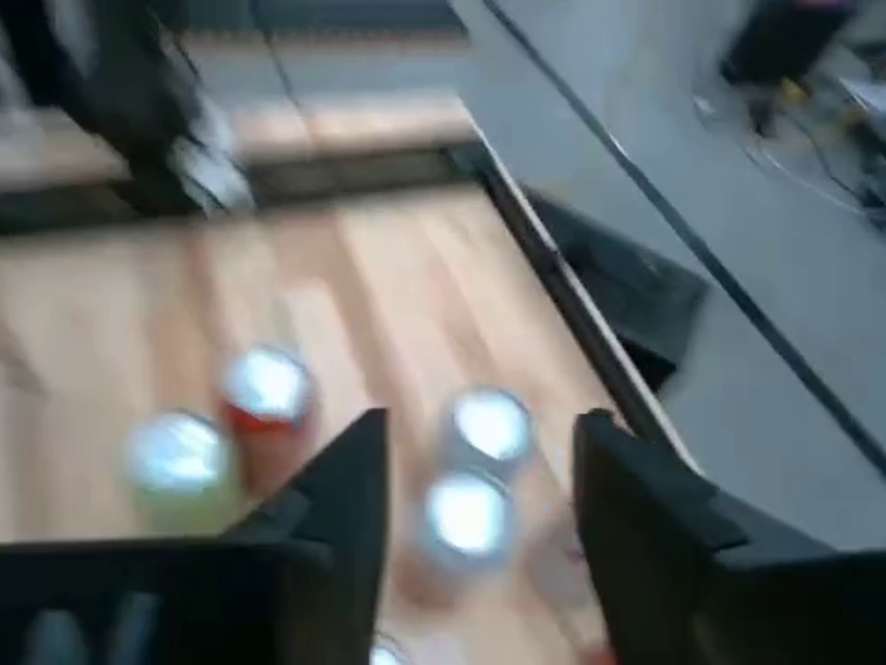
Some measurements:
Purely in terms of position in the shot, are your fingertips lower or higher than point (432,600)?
Higher
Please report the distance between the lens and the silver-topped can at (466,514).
Roughly 35.4 centimeters
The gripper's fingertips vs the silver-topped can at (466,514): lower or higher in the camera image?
Higher
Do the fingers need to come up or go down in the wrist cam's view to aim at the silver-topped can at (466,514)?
Down
